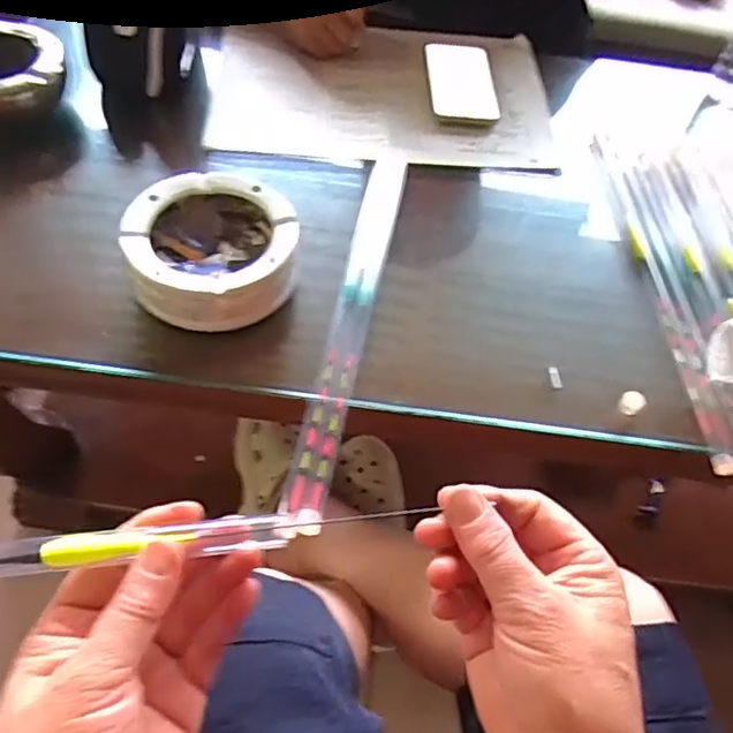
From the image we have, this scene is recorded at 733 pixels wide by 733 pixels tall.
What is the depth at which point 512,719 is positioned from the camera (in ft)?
0.893

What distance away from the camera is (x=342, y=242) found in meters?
0.623

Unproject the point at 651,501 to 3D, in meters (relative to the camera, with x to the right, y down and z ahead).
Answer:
(0.387, 0.184, 0.906)

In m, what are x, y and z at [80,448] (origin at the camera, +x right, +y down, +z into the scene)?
(-0.365, 0.105, 0.852)

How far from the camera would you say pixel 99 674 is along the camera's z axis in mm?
247

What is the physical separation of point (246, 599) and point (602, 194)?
575 millimetres

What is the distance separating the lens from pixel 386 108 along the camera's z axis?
754 millimetres

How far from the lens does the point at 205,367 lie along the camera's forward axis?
1.912ft

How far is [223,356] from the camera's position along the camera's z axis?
0.589 metres

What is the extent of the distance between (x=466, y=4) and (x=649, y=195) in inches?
19.65

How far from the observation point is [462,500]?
289mm

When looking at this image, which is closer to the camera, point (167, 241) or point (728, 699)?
point (167, 241)

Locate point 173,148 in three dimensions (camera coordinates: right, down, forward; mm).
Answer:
(-220, -249, 760)

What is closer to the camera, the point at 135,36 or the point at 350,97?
the point at 135,36

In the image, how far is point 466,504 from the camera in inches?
11.36

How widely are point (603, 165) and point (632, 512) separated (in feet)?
1.517

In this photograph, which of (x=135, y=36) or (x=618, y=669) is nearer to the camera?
(x=618, y=669)

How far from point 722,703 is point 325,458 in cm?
76.3

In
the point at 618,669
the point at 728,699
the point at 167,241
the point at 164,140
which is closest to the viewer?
the point at 618,669

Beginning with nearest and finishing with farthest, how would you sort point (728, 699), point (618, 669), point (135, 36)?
point (618, 669)
point (135, 36)
point (728, 699)

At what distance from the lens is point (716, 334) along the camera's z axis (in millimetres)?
561

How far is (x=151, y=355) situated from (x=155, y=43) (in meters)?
0.345

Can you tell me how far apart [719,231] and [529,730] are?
1.853ft
